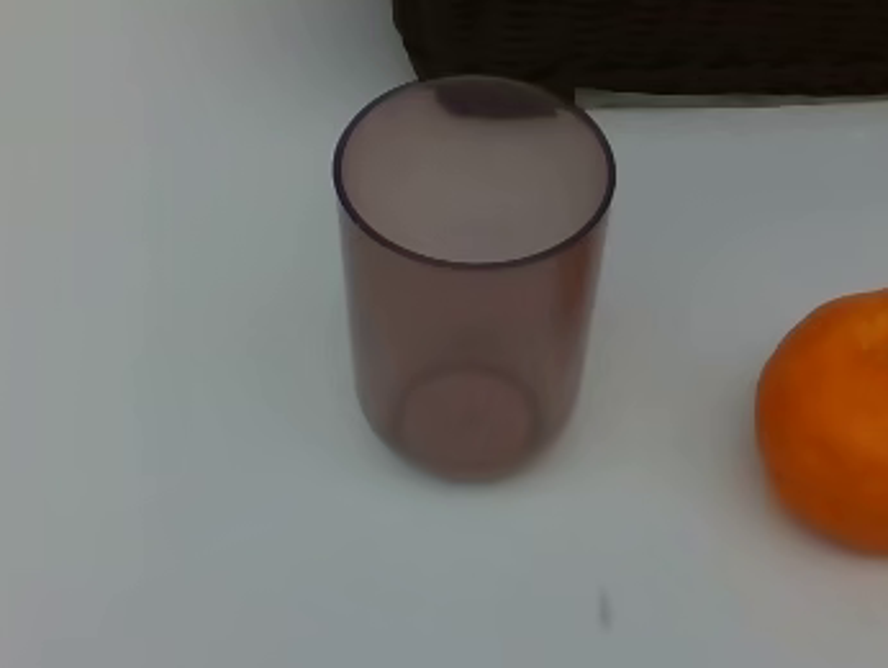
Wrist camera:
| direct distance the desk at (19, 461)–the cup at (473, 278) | 15.5 cm |
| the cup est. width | 6.4 cm |
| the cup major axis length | 11.1 cm |
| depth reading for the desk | 44.4 cm |
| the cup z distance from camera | 36.8 cm |
